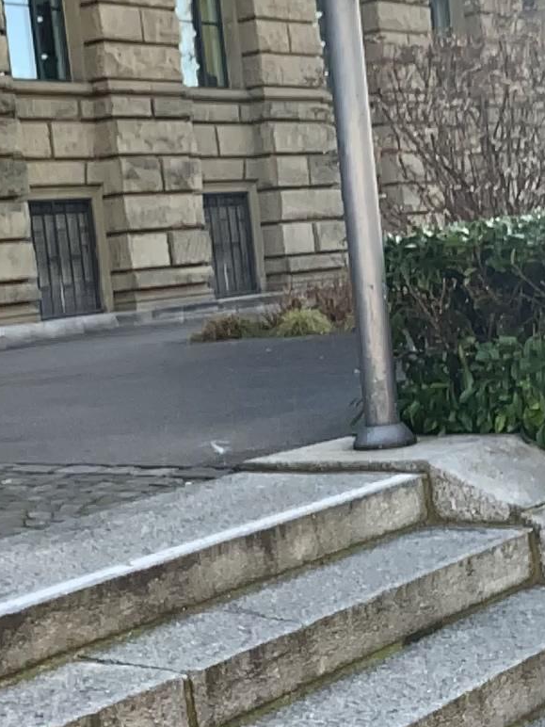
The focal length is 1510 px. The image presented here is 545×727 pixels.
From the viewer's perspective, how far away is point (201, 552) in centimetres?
369

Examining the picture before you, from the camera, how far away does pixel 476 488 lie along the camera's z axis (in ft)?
14.5

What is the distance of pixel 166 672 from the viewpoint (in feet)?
10.3

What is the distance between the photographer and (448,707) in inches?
128
